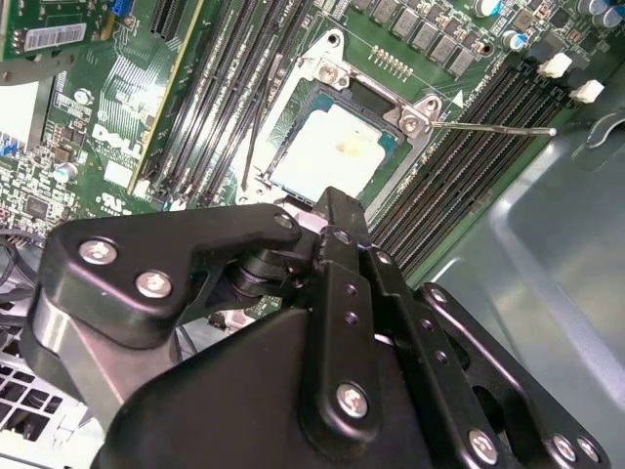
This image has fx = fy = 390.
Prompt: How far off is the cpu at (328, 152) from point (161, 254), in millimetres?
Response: 130 mm

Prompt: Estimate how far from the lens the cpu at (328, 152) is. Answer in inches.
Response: 7.7 in

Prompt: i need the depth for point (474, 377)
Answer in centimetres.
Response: 10.6 cm

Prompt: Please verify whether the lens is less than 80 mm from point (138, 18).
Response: nope

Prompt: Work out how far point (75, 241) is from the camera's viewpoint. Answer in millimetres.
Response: 70 mm

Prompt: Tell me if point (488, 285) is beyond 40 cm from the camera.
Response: nope

